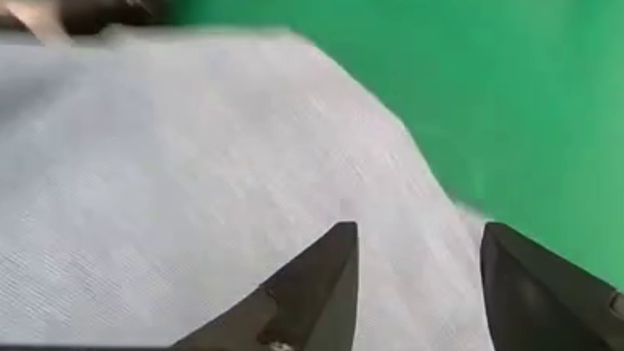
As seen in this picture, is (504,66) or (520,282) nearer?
(520,282)

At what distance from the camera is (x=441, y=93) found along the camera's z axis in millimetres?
238

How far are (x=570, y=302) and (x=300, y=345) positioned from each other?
0.118 feet

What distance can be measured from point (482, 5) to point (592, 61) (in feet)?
0.22

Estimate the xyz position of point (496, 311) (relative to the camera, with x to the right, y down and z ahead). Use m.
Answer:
(0.032, 0.024, 0.089)

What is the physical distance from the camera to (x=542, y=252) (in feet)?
0.28

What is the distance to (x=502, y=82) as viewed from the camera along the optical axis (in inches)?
9.25

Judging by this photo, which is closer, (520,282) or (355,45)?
(520,282)

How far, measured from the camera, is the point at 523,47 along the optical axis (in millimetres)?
246

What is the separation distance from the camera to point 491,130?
22.0cm

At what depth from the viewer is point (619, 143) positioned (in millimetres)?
204

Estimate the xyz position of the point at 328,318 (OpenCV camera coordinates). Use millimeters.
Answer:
(2, 20, 75)

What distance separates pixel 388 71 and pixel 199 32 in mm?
114

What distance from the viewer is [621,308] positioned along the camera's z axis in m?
0.07

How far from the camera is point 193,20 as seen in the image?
0.30 m

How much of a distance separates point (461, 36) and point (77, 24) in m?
0.20

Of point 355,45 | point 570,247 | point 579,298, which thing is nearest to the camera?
point 579,298

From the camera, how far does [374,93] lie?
246mm

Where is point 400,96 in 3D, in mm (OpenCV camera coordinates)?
(42, -37, 241)

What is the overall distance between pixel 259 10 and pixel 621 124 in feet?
0.65

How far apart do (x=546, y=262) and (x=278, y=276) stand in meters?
0.04

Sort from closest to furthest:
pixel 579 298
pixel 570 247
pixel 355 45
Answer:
pixel 579 298 < pixel 570 247 < pixel 355 45
